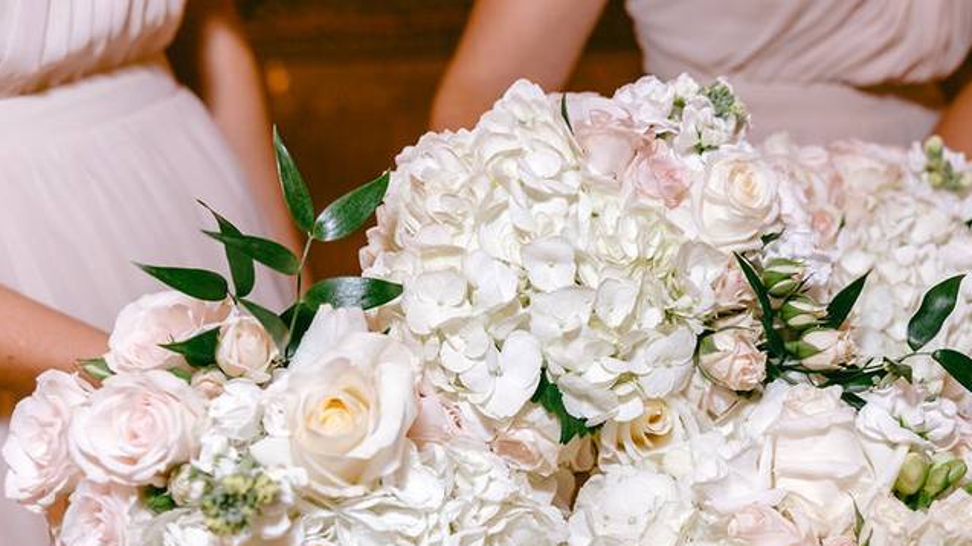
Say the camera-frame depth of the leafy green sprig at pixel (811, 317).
31.8 inches
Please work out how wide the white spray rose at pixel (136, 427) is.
2.3 inches
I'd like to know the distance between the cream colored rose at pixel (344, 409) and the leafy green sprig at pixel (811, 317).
9.2 inches
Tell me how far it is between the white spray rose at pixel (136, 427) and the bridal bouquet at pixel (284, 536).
2.9 inches
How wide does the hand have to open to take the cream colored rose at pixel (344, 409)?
2.7 inches
